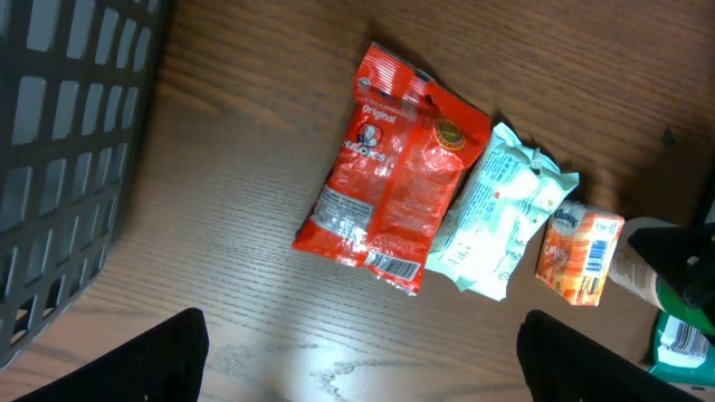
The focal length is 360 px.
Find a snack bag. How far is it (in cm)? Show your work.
Location: (418, 133)
Edge pixels: (360, 266), (432, 80)
Size in pixels = √((432 − 360)² + (266 − 80)²) = 199 px
True size ≈ 15.1 cm
Depth = focal length × true size ÷ size in pixels = 360 × 15.1 ÷ 199 = 27.3 cm
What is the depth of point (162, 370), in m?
0.076
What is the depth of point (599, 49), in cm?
28.9
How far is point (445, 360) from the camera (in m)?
0.341
